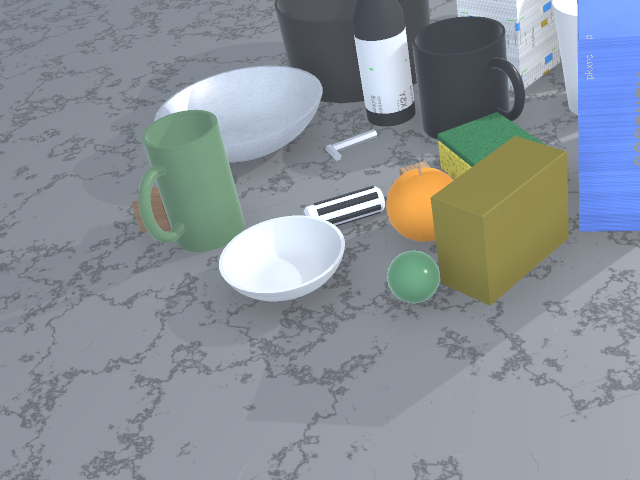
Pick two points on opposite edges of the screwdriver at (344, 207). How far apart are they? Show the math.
Real size ≈ 2.5 cm
Endpoints: (340, 195), (349, 222)
Size in pixels = √((349 − 340)² + (222 − 195)²) = 28 px
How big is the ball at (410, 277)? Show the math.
Real size ≈ 3.9 cm
Endpoints: (387, 277), (439, 277)
Size in pixels = 439 − 387 = 52 px
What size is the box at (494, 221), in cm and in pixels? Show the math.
Real size ≈ 12.6 cm
Endpoints: (439, 270), (566, 160)
Size in pixels = √((566 − 439)² + (270 − 160)²) = 168 px
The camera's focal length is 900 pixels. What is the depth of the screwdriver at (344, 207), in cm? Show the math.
Depth = focal length × real size / size in pixels = 900 × 2.5 / 28 = 80.4 cm
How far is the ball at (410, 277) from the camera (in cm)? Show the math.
Depth = focal length × real size / size in pixels = 900 × 3.9 / 52 = 67.5 cm
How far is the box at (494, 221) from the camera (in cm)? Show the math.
Depth = focal length × real size / size in pixels = 900 × 12.6 / 168 = 67.5 cm
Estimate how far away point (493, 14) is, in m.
0.899
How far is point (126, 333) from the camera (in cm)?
71.6
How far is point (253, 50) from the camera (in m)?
1.143
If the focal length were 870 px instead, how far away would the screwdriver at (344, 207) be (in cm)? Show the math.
Depth = focal length × real size / size in pixels = 870 × 2.5 / 28 = 77.7 cm
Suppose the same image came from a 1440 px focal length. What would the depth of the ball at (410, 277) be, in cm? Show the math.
Depth = focal length × real size / size in pixels = 1440 × 3.9 / 52 = 108.0 cm
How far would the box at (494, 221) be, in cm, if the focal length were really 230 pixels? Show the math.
Depth = focal length × real size / size in pixels = 230 × 12.6 / 168 = 17.2 cm
